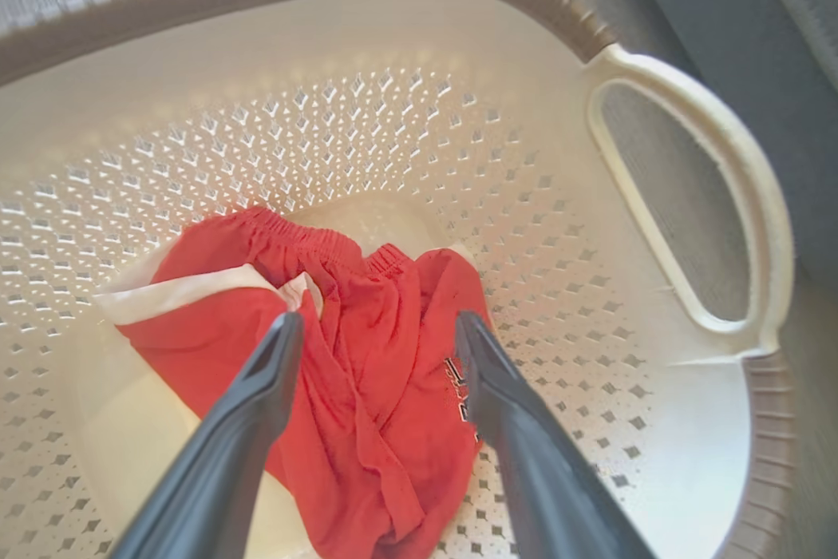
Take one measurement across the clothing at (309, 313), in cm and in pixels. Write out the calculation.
Real size ≈ 18.6 cm
Edges: (223, 217), (466, 488)
Size in the image = sqrt((466 - 223)^2 + (488 - 217)^2) = 364 px
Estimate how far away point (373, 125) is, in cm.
18.1
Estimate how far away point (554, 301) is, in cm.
18.8
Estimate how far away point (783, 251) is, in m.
0.104
